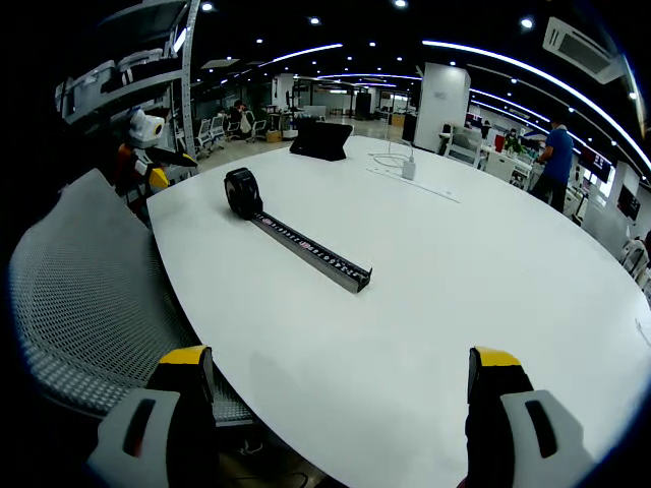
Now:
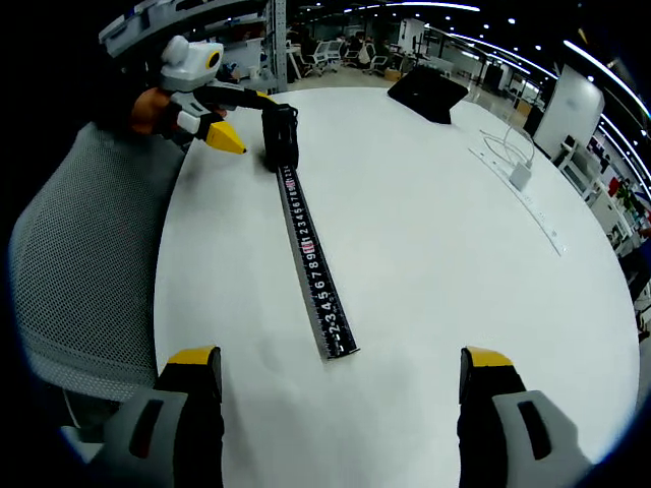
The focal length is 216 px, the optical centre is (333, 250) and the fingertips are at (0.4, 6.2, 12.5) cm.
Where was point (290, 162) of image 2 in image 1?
[258, 210]
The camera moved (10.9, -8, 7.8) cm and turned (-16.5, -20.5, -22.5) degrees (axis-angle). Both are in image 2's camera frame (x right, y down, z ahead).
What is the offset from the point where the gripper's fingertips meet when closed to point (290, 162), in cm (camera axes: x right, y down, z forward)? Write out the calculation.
Same point in image 1: (258, 210)
Lens distortion: small
Without the rotation = (258, 210) rotated by (16.5, 20.5, 22.5) degrees = (368, 131)
Shift in x = 368 − 290 = 78 px
Pixels from centre = 368 − 333 = 35 px
Depth = (focal length × move right − pixels from centre × move ahead) ÷ shift = (216 × 10.9 − 35 × 7.8) ÷ 78 = (2354.4 − 273) ÷ 78 = 2081.4 ÷ 78 = 26.7 cm
Right of the camera ≈ -5.8 cm
Down from the camera ≈ -11.7 cm
From the fingertips = (right, down, depth) − fingertips = (-5.8, -11.7, 26.7) − (0.4, 6.2, 12.5) = (-6.2, -17.9, 14.2) cm
Would closing now pinch that exact spot? no
